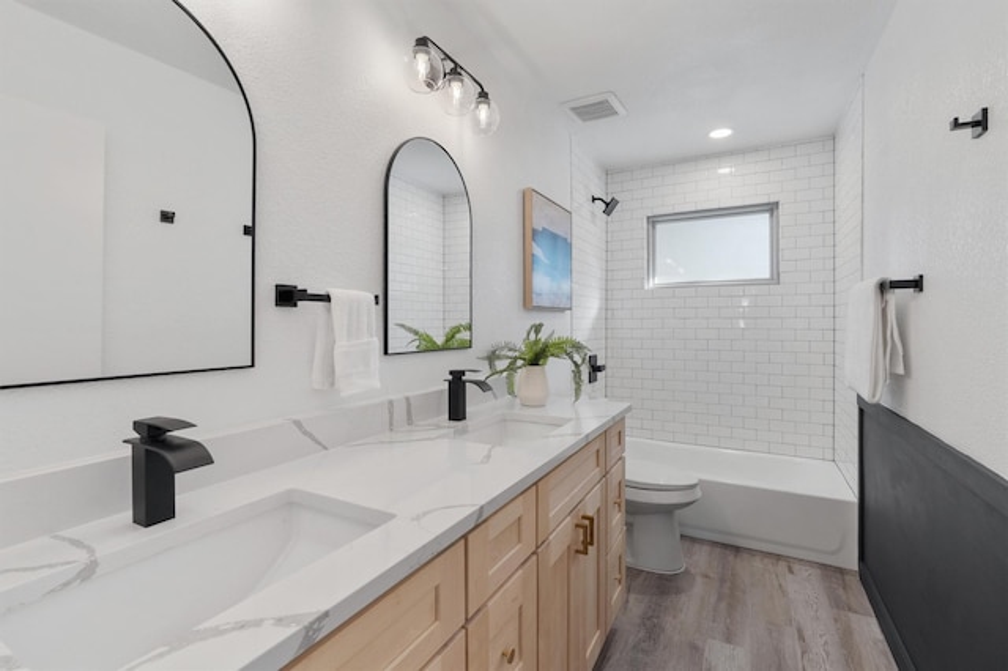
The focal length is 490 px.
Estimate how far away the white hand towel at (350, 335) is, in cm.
131.5
